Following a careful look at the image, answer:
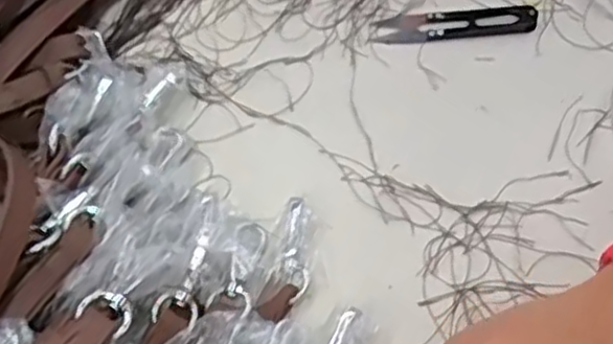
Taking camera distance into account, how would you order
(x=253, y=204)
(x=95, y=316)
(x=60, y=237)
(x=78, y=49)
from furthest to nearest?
1. (x=78, y=49)
2. (x=253, y=204)
3. (x=60, y=237)
4. (x=95, y=316)

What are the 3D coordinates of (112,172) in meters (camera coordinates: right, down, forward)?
(-0.099, 0.000, 0.390)

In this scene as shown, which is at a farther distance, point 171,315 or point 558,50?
point 558,50

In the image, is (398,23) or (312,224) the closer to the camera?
(312,224)

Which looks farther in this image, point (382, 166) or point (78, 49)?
point (78, 49)

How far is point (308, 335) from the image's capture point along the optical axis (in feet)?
1.150

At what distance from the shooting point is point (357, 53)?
0.450m

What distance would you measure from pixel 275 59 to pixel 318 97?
0.132ft

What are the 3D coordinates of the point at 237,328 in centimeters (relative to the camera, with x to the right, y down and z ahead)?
(-3.2, 7.4, 34.5)

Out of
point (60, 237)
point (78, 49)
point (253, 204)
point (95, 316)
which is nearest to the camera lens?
point (95, 316)

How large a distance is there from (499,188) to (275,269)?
0.129 meters

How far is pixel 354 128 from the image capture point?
422mm

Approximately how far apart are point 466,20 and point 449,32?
0.049 ft

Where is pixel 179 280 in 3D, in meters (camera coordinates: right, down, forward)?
(-0.060, 0.052, 0.354)

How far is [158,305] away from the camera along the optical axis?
1.149 feet

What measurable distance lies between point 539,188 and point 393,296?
0.331 feet

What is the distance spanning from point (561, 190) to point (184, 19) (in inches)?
10.29

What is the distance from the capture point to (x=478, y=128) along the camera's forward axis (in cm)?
40.3

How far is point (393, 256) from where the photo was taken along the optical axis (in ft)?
1.223

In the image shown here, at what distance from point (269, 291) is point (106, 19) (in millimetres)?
226

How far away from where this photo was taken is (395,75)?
43.5cm

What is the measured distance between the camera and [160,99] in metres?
0.431

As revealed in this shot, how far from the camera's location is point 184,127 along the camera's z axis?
438 mm
